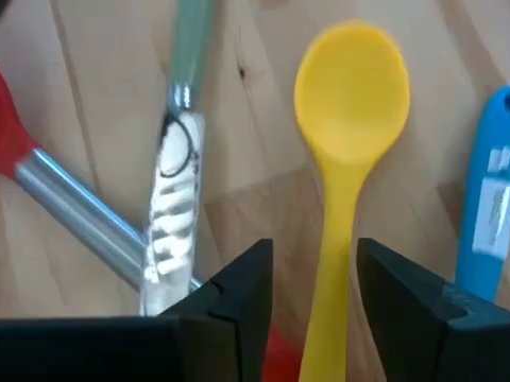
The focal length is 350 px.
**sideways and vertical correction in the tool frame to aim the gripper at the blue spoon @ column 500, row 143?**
6.7 cm right / 3.0 cm up

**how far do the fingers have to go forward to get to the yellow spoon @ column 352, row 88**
4.2 cm

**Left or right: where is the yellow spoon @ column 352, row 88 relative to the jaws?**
Right

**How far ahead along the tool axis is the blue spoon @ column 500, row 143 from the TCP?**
2.7 cm

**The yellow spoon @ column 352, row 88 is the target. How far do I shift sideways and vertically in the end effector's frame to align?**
1.5 cm right / 4.9 cm up

